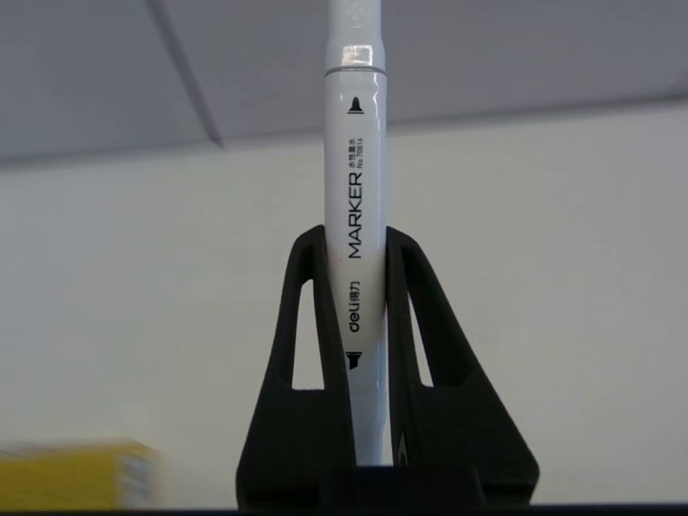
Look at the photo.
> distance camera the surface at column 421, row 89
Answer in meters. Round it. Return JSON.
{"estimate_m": 0.38}
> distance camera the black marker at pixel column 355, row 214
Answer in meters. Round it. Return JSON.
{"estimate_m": 0.11}
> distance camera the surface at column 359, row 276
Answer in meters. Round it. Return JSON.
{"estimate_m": 0.11}
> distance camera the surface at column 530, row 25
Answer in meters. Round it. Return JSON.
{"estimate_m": 0.33}
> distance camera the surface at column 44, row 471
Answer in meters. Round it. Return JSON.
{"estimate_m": 0.26}
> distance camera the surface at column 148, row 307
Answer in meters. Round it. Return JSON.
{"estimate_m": 0.36}
